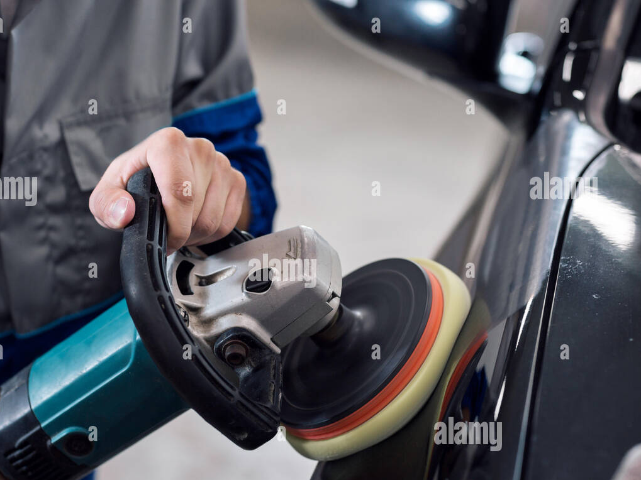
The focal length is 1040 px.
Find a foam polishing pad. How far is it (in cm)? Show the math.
Location: (372, 358)
Endpoints: (296, 450), (445, 268)
Size in the image = sqrt((445 - 296)^2 + (450 - 268)^2) = 235 px
Physical size: about 18.3 cm
Depth = focal length * physical size / size in the image = 1040 * 18.3 / 235 = 81.0 cm
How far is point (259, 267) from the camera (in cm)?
77.0
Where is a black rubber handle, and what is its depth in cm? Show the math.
Location: (175, 339)
Endpoints: (128, 182), (255, 447)
Size in the image = sqrt((255 - 128)^2 + (447 - 182)^2) = 294 px
Physical size: about 19.6 cm
Depth = focal length * physical size / size in the image = 1040 * 19.6 / 294 = 69.3 cm
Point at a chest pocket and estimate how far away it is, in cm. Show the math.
Location: (110, 136)
Endpoints: (70, 159), (168, 100)
Size in the image = sqrt((168 - 70)^2 + (159 - 100)^2) = 114 px
Physical size: about 10.2 cm
Depth = focal length * physical size / size in the image = 1040 * 10.2 / 114 = 93.1 cm
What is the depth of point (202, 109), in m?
0.972
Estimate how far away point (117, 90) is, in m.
0.921
